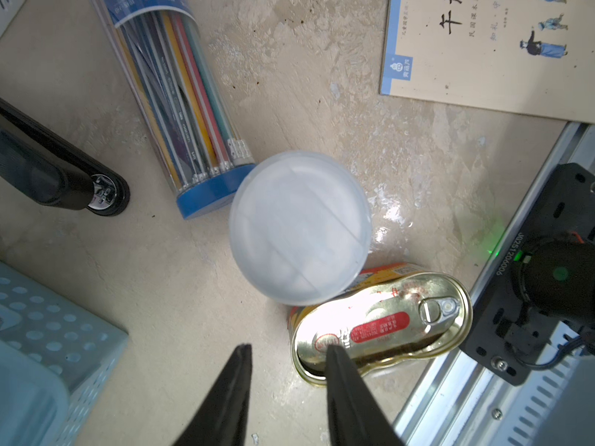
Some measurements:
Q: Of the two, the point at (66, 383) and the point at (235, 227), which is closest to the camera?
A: point at (235, 227)
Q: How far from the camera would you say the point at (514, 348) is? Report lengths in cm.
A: 23.8
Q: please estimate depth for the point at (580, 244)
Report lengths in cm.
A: 20.6
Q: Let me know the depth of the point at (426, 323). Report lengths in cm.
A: 20.2
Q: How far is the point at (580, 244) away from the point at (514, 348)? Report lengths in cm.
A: 10.3
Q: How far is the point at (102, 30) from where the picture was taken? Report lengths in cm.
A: 20.1
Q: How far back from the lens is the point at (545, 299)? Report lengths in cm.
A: 21.4
